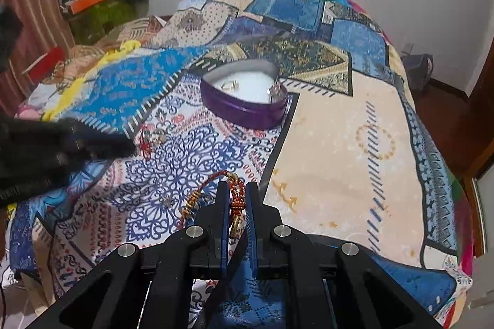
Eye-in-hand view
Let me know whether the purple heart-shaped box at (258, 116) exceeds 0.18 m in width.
nope
